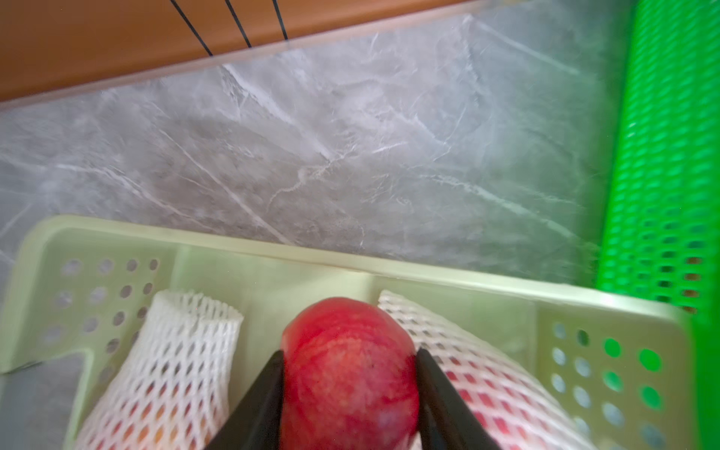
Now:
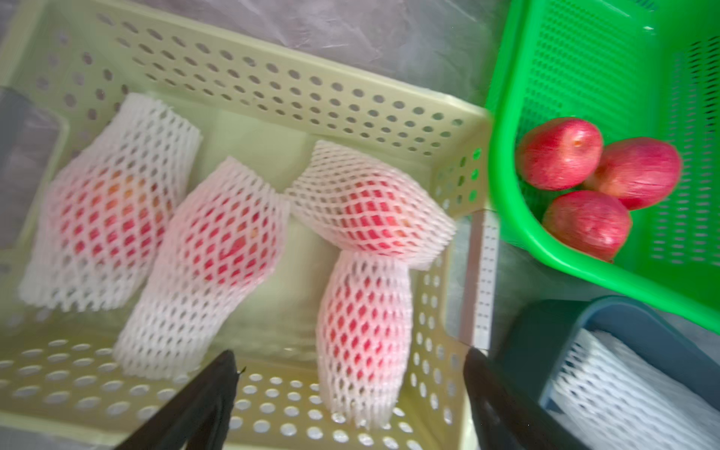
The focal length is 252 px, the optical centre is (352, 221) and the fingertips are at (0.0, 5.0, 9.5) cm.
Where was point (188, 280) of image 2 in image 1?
out of view
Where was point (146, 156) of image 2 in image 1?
[177, 391]
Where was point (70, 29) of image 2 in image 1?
[78, 251]
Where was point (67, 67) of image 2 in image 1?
[82, 291]
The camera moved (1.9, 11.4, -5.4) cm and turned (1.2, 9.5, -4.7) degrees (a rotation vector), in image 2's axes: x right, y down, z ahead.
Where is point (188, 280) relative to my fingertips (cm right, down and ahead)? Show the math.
Match in image 1: out of view, so can't triangulate
Depth by eye ~ 15.0 cm
Right of the camera ~ -9.7 cm
Down from the camera ~ 3.3 cm
Offset = (right, down, depth) - fingertips = (-9.7, 3.3, 15.0) - (0.0, 5.0, 9.5) = (-9.7, -1.7, 5.5) cm
Between the fingers? no
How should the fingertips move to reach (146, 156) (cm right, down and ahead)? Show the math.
Match in image 1: (177, 391)
Lens distortion: small
With the camera's turn undone = (177, 391) rotated by (-1.2, -9.5, 4.7) degrees = (86, 407)
Disparity in y = 407 - 156 = 251 px
Pixels from centre = 407 - 221 = 186 px
Depth = (focal length * move down - pixels from centre * move ahead) / disparity = (252 * 11.4 - 186 * (-5.4)) / 251 = (2872.8 - (-1004.4)) / 251 = 3877.2 / 251 = 15.4 cm
Right of the camera ~ -12.6 cm
Down from the camera ~ -3.7 cm
Offset = (right, down, depth) - fingertips = (-12.6, -3.7, 15.4) - (0.0, 5.0, 9.5) = (-12.6, -8.7, 5.9) cm
Between the fingers? no
